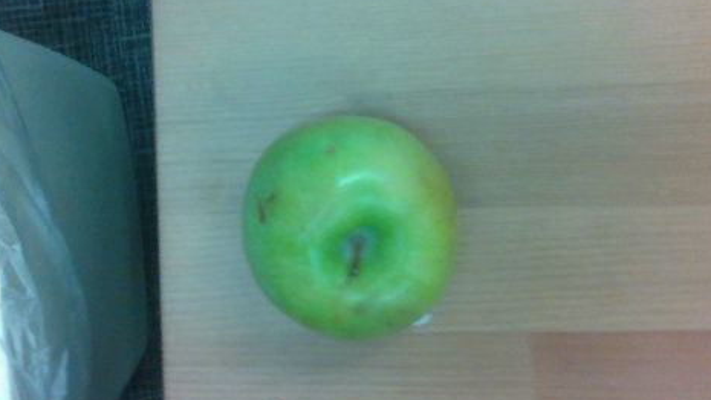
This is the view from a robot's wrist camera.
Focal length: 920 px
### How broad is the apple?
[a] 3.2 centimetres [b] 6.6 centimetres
[b] 6.6 centimetres

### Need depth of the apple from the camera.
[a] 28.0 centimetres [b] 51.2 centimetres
[a] 28.0 centimetres

